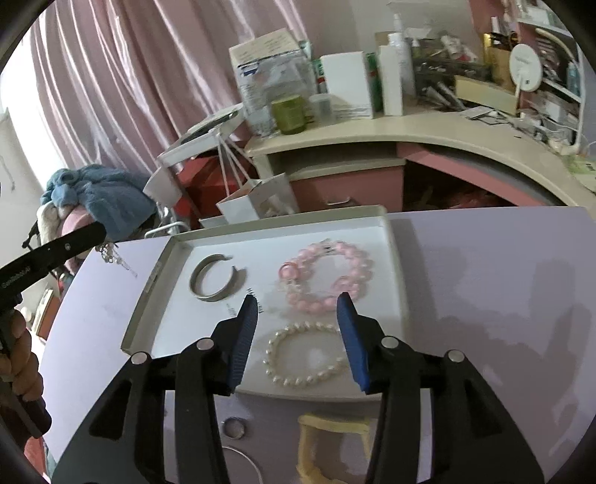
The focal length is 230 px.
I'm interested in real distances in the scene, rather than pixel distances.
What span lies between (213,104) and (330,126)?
52.1 cm

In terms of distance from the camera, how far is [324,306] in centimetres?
19.8

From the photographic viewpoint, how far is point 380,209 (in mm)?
234

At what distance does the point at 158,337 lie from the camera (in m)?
0.22

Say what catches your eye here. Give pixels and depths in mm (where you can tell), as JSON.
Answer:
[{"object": "small ring", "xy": [233, 428]}, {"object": "pale lilac tabletop", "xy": [503, 279]}, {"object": "pearl bracelet", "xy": [304, 354]}, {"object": "curved cream desk", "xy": [428, 134], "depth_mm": 409}, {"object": "silver cuff", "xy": [216, 279], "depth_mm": 262}, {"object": "white tray", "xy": [388, 238], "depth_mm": 221}]

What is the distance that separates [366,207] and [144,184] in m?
1.16

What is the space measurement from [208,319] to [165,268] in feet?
0.39

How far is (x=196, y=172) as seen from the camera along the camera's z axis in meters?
0.64

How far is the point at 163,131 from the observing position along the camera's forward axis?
0.78 meters

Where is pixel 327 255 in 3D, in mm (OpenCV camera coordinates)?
(32, 14, 242)

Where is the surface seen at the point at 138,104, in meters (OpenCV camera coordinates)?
(-0.676, -0.588, 0.667)

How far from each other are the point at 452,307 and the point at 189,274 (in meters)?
0.31

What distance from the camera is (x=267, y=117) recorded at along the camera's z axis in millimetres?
524

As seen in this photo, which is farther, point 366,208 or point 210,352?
point 366,208

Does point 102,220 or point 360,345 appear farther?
point 102,220

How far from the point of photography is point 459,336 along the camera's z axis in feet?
0.48

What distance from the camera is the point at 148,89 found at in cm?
62.5

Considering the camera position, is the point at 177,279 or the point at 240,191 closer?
the point at 177,279
